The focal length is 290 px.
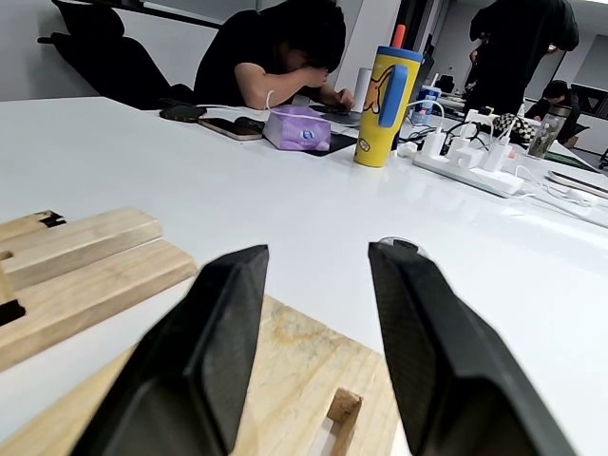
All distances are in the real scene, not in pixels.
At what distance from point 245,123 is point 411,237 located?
0.504 m

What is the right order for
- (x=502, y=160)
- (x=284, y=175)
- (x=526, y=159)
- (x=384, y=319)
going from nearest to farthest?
(x=384, y=319) < (x=284, y=175) < (x=502, y=160) < (x=526, y=159)

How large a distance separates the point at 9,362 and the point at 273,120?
1.855ft

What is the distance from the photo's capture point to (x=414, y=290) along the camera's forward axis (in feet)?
0.221

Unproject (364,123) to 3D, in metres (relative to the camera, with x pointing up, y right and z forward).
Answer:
(0.239, 0.113, 0.582)

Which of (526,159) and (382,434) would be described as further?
(526,159)

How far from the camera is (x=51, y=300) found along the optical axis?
0.572ft

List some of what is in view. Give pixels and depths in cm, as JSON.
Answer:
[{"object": "seat board", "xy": [313, 380], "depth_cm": 14.8}]

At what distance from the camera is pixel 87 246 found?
21.6 centimetres

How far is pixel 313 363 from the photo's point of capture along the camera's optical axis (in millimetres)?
156

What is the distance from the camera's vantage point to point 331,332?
0.175m

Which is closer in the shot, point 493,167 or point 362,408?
point 362,408

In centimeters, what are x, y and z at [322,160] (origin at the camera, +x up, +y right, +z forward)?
(16.9, 3.0, 59.5)

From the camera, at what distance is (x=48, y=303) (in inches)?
6.76

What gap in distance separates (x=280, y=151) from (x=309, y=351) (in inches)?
19.50

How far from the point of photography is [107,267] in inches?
8.20

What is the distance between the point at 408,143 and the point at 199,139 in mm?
513

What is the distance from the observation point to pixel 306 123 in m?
0.600
